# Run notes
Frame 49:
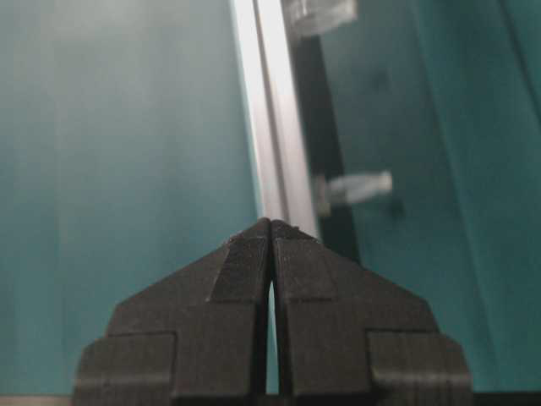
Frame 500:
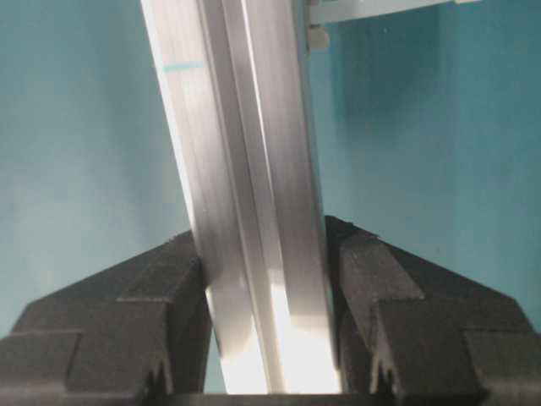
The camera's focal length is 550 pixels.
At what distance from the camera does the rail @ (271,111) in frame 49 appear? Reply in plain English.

The rail @ (271,111) in frame 49 sits 13.1in from the camera.

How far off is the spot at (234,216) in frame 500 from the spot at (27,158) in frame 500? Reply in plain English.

The spot at (27,158) in frame 500 and the spot at (234,216) in frame 500 are 8.4in apart.

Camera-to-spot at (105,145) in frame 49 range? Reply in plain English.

The distance between the camera and the spot at (105,145) in frame 49 comes out to 15.6in.

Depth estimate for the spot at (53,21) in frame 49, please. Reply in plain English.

Seen from the camera, the spot at (53,21) in frame 49 lies at a depth of 16.7in.

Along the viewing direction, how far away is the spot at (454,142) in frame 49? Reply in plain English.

The spot at (454,142) in frame 49 sits 14.2in from the camera.

